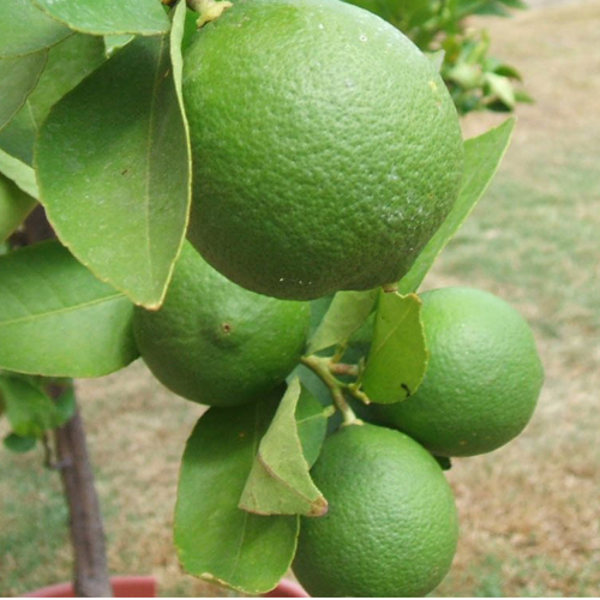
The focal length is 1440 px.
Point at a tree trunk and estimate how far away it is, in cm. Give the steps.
Location: (76, 466)
Endpoints: (33, 214), (97, 595)
Size in pixels = √((97 − 33)² + (595 − 214)²) = 386 px
Physical size ≈ 20.3 cm
Depth = focal length × physical size / size in pixels = 1440 × 20.3 / 386 = 75.7 cm
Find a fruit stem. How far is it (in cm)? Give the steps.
Location: (333, 387)
Endpoints: (312, 357), (355, 424)
Size in pixels = √((355 − 312)² + (424 − 357)²) = 80 px
Physical size ≈ 2.7 cm
Depth = focal length × physical size / size in pixels = 1440 × 2.7 / 80 = 48.6 cm
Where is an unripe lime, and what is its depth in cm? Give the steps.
Location: (220, 336)
Endpoints: (135, 319), (300, 353)
Size in pixels = √((300 − 135)² + (353 − 319)²) = 168 px
Physical size ≈ 5.2 cm
Depth = focal length × physical size / size in pixels = 1440 × 5.2 / 168 = 44.6 cm
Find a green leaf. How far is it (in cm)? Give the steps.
Location: (123, 169)
Endpoints: (118, 287), (127, 45)
Size in pixels = √((127 − 118)² + (287 − 45)²) = 242 px
Physical size ≈ 6.0 cm
Depth = focal length × physical size / size in pixels = 1440 × 6.0 / 242 = 35.7 cm
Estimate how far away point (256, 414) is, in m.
0.46
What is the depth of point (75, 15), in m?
0.34
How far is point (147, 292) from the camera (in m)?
0.34
